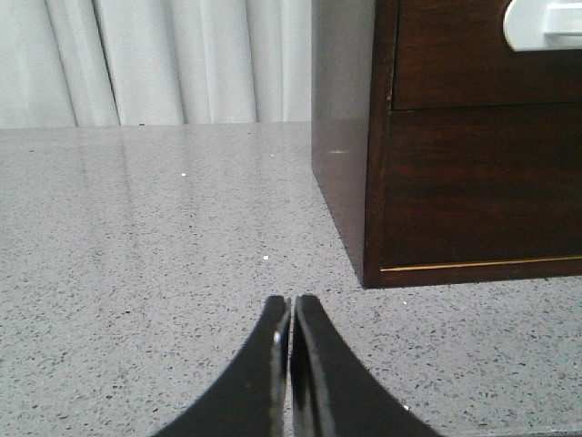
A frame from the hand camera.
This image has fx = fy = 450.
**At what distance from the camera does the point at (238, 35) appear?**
Around 0.69m.

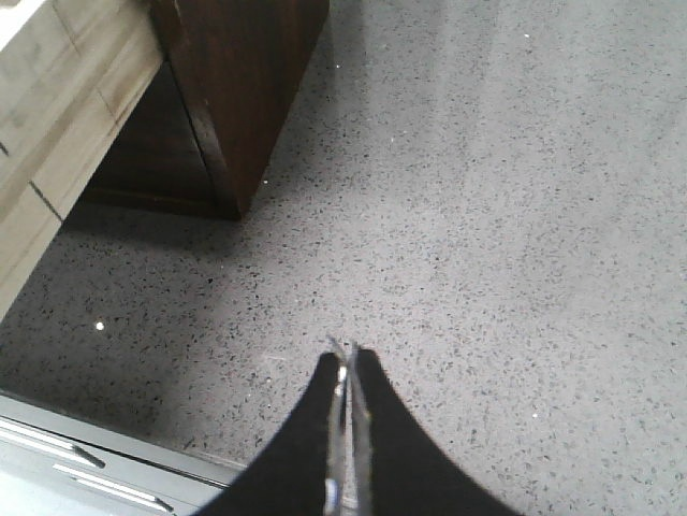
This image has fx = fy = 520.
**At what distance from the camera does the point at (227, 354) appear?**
Around 0.28m.

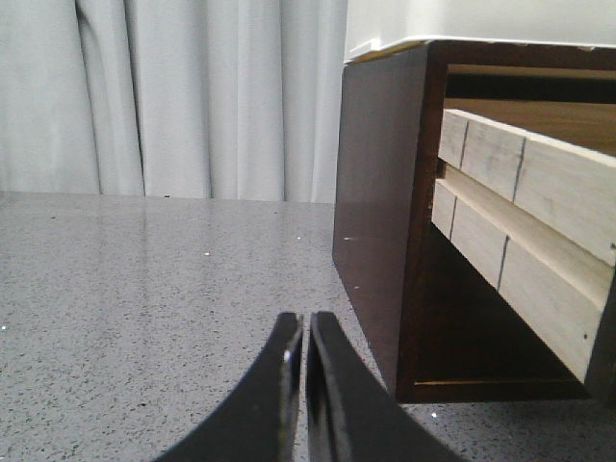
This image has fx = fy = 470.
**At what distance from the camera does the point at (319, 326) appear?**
Around 0.10m.

